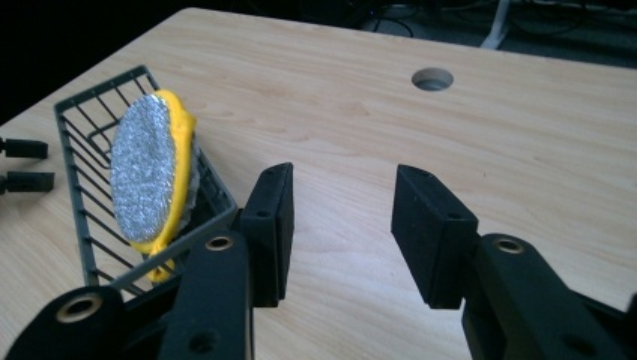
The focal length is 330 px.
### I need the actual distance from the spot at pixel column 603, row 113 to the spot at pixel column 356, row 167, not the on-screen one. In inches, please.
10.1 inches.

### In three-dimensional space, how far apart are the spot at pixel column 217, row 15 and the spot at pixel column 141, row 114? In inches, please.
18.9 inches.

### how far apart the spot at pixel column 308, row 146 and the spot at pixel column 388, row 180
In inches, please.
3.9 inches.

### Tell me: the spot at pixel column 356, row 167 or the spot at pixel column 141, row 114, which is nearer the camera?
The spot at pixel column 141, row 114.

